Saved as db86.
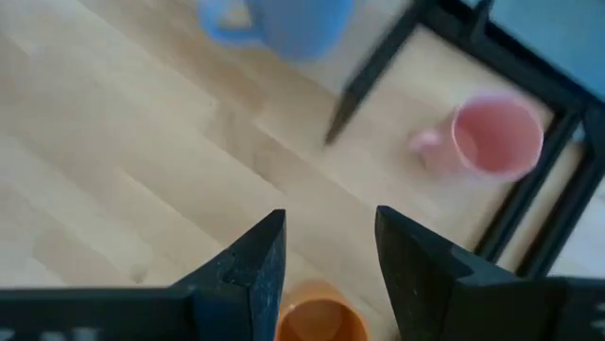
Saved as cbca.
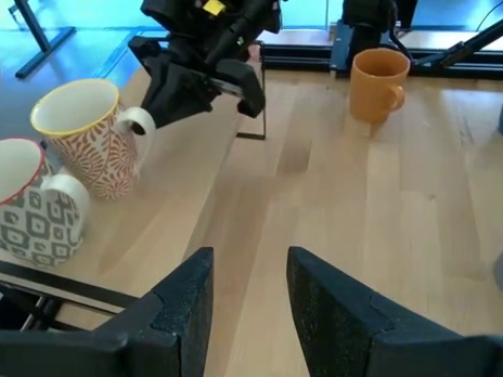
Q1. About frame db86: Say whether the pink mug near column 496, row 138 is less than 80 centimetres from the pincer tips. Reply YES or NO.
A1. YES

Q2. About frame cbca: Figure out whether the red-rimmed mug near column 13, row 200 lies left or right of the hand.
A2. left

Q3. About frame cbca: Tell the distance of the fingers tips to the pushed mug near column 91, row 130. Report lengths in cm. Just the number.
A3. 24.4

